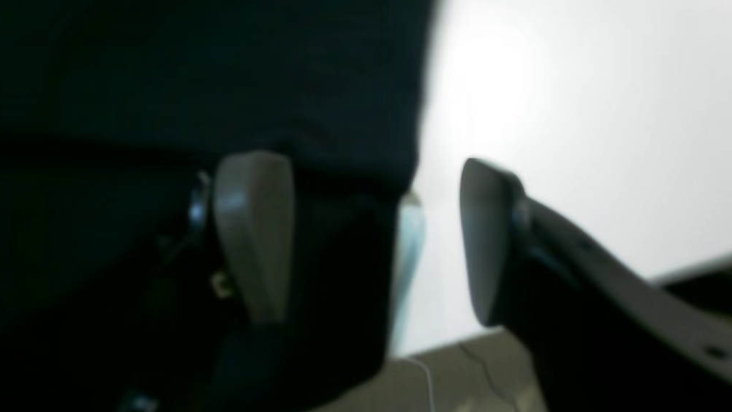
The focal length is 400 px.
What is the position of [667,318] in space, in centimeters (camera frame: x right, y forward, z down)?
(4.4, 5.6, 1.6)

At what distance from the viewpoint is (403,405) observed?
920mm

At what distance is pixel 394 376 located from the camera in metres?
0.91

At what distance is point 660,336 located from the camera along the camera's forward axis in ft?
0.17

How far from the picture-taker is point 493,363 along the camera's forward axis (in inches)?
38.09

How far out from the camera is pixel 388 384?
2.987ft

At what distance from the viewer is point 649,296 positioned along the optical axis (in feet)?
0.20

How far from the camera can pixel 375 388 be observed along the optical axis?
0.90 metres

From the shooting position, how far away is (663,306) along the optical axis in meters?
0.06

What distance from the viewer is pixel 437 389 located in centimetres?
93.7
